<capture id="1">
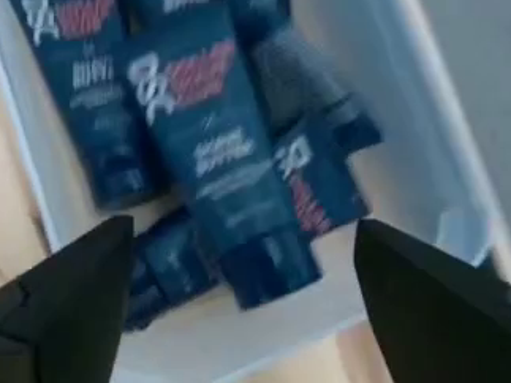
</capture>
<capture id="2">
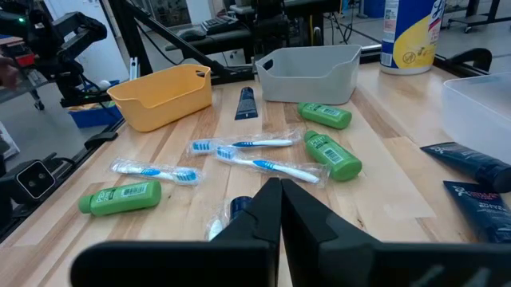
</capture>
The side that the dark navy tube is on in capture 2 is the right.
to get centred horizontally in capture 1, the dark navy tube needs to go right.
